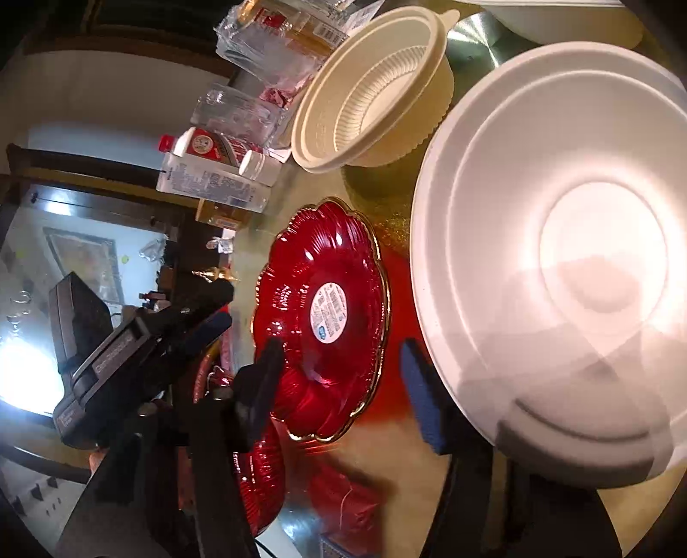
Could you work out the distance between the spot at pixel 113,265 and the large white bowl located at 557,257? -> 1.596 m.
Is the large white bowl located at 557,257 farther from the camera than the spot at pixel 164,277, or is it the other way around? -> The spot at pixel 164,277.
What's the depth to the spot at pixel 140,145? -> 1.197 m.
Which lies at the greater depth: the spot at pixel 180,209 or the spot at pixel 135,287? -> The spot at pixel 180,209.
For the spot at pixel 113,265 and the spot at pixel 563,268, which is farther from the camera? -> The spot at pixel 113,265.
